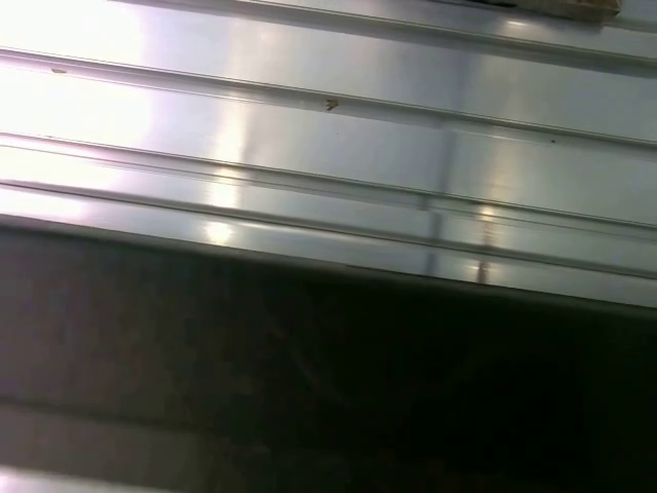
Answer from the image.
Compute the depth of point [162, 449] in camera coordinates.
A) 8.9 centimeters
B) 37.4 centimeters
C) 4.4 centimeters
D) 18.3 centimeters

D

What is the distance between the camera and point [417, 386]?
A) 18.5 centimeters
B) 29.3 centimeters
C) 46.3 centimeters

A

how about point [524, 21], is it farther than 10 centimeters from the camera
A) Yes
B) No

A

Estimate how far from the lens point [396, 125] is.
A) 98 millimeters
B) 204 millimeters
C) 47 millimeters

B

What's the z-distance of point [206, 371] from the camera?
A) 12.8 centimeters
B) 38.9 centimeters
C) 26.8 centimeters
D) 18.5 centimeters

D

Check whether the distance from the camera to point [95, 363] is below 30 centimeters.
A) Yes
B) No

A

